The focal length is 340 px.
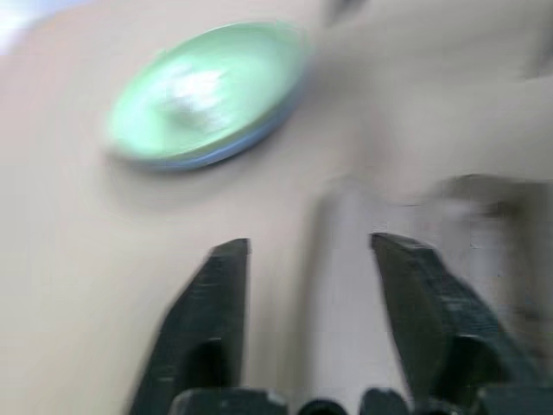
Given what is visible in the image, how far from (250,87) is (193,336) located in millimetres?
252

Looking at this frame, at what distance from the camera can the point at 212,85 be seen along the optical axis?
29.7cm

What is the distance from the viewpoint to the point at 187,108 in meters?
0.29

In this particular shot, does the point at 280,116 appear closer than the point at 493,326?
No

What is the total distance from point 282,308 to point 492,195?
0.417 ft

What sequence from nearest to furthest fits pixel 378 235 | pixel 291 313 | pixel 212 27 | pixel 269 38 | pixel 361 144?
pixel 378 235 → pixel 291 313 → pixel 361 144 → pixel 269 38 → pixel 212 27

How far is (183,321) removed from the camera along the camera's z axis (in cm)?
6.5

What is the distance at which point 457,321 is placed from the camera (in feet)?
0.21

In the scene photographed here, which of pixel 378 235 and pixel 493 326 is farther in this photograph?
pixel 378 235

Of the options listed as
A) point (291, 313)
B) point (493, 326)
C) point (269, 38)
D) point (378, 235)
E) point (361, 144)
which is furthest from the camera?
point (269, 38)

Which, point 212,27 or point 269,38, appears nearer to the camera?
point 269,38

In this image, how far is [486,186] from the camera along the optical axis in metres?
0.19

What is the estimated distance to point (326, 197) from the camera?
0.704 feet

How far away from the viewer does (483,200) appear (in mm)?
181

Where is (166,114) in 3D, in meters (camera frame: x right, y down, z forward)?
(-0.095, -0.083, 0.293)

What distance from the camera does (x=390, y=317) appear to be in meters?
0.09

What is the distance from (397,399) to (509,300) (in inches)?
5.07

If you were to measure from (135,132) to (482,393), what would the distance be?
290 millimetres

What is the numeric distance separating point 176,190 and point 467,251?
19.4 cm

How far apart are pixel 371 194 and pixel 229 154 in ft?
0.33

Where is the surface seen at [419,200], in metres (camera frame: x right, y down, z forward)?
(0.082, -0.006, 0.196)

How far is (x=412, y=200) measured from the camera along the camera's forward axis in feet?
0.65

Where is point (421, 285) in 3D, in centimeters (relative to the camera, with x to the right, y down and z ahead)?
(3.0, 1.6, 7.1)
